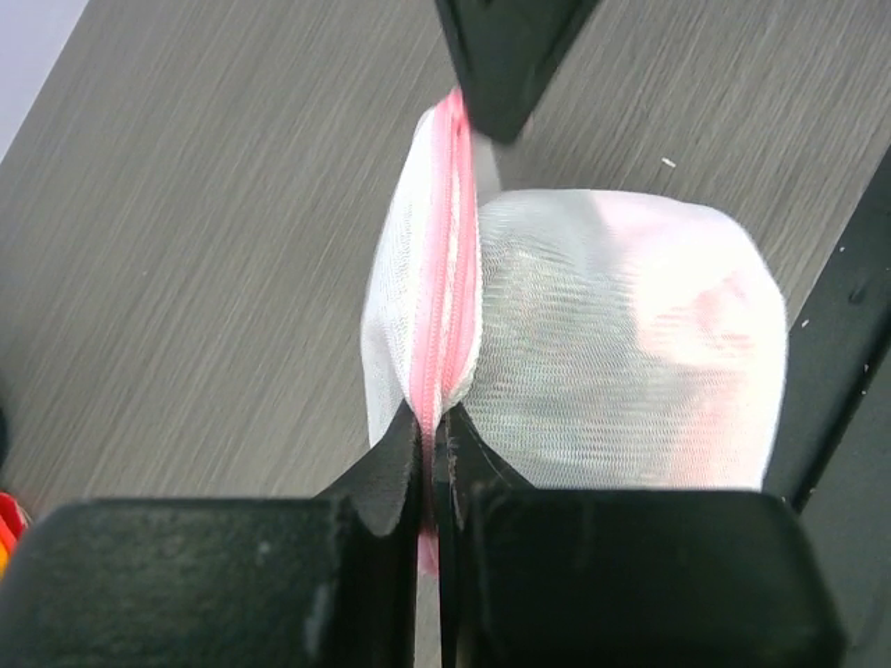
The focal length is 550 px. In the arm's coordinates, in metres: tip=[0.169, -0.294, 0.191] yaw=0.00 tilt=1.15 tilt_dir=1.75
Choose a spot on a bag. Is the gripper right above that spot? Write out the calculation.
Bag: pixel (602, 327)
Going straight down, the gripper lands at: (487, 419)
Offset right in the image ≈ 0.040 m
Offset up in the image ≈ 0.036 m
Image right, in the arm's axes = (cos(yaw), sin(yaw)) = (cos(0.00), sin(0.00)) = (1.000, 0.000)
Image up, in the arm's axes = (-sin(yaw), cos(yaw)) = (0.000, 1.000)
Move = offset right * image right + offset up * image up = 0.040 * (1.000, 0.000) + 0.036 * (0.000, 1.000) = (0.040, 0.036) m
Goal = tip + move = (0.169, -0.294) + (0.040, 0.036) = (0.209, -0.258) m
Length of the move = sqrt(0.040^2 + 0.036^2) = 0.054 m
Lined up (within 0.02 m)? 0.054 >= 0.02, so no
